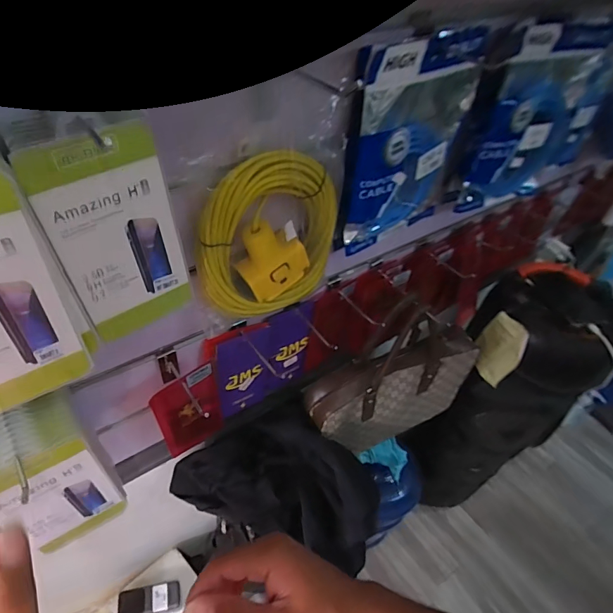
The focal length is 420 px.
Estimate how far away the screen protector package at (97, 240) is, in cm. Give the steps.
Edges: (47, 112), (151, 322)
True size: about 17.8 cm
Size in pixels = sqrt((151 - 47)^2 + (322 - 112)^2) = 234 px
Distance from the camera = focal length * true size / size in pixels = 420 * 17.8 / 234 = 31.9 cm
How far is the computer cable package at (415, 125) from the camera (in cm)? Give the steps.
Edges: (488, 26), (347, 254)
True size: about 30.9 cm
Size in pixels = sqrt((488 - 347)^2 + (254 - 26)^2) = 268 px
Distance from the camera = focal length * true size / size in pixels = 420 * 30.9 / 268 = 48.4 cm
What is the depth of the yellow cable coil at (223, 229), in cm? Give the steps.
Edges: (264, 152), (264, 314)
True size: about 17.4 cm
Size in pixels = 314 - 152 = 162 px
Distance from the camera = focal length * true size / size in pixels = 420 * 17.4 / 162 = 45.1 cm
